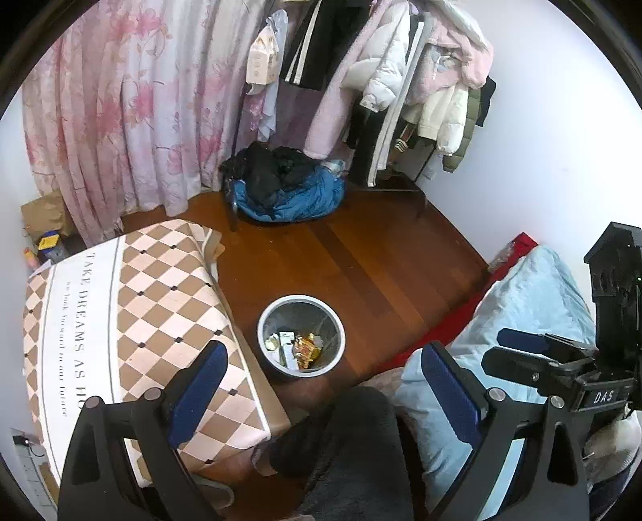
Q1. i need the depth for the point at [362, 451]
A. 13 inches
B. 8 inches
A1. A. 13 inches

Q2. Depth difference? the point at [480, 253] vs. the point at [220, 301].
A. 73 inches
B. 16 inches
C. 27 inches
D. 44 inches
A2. D. 44 inches

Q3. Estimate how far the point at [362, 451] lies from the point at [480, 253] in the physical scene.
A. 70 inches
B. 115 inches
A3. A. 70 inches

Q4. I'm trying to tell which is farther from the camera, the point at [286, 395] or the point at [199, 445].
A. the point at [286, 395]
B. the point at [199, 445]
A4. A. the point at [286, 395]

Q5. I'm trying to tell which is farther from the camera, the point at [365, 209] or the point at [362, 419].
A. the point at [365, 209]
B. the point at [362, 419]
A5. A. the point at [365, 209]

